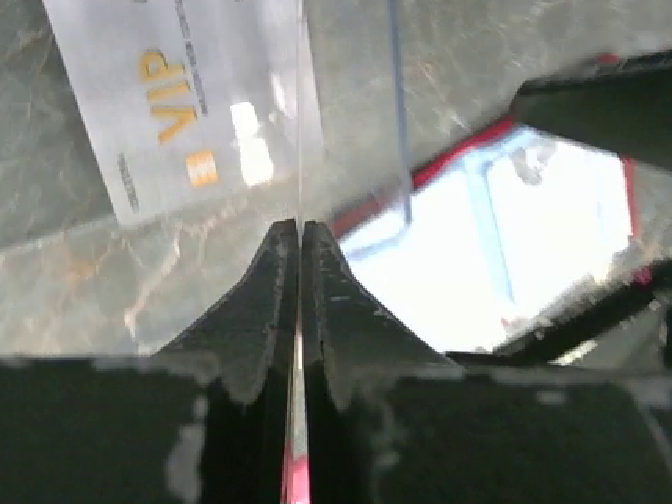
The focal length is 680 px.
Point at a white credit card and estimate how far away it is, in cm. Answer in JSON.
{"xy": [173, 3], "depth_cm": 19.3}
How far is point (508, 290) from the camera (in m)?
0.296
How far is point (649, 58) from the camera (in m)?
0.149
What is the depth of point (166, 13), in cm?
19.3
